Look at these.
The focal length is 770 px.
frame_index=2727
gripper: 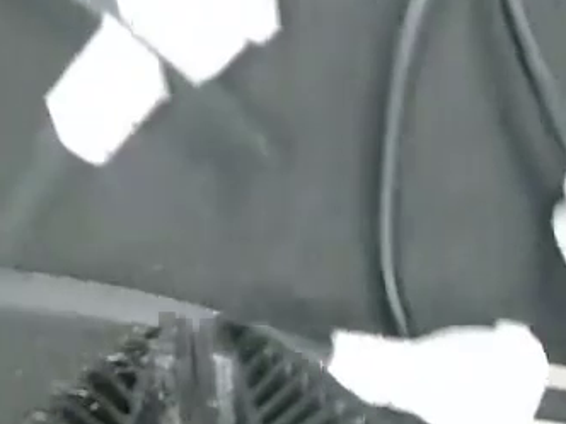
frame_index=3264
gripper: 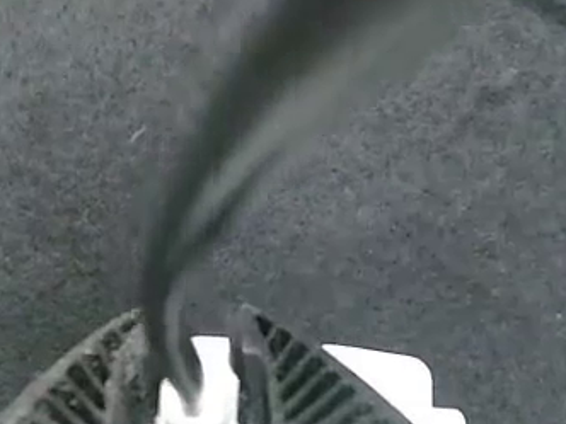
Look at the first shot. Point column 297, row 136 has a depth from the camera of 0.141 meters.
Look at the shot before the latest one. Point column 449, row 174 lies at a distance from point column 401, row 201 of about 0.010 meters.
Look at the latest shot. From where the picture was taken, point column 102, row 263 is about 0.145 meters away.
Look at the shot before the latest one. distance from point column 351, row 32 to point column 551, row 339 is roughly 0.077 meters
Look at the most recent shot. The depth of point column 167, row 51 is 0.153 meters.
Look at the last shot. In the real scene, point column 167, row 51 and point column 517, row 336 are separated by 0.087 meters, point to point.
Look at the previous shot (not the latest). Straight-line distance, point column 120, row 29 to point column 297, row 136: 0.036 meters.
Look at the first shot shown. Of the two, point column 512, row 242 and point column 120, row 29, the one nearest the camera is point column 120, row 29.
